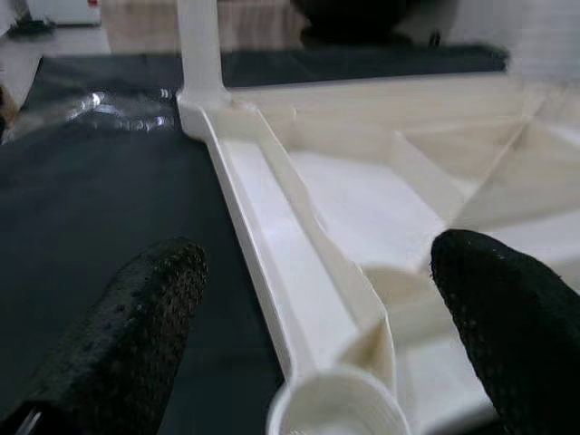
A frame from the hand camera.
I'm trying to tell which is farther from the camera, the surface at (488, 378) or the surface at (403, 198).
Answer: the surface at (403, 198)
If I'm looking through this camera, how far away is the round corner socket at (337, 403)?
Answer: roughly 145 mm
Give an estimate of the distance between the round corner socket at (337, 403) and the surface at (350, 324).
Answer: roughly 48 mm
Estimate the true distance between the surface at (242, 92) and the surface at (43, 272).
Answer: roughly 237 mm
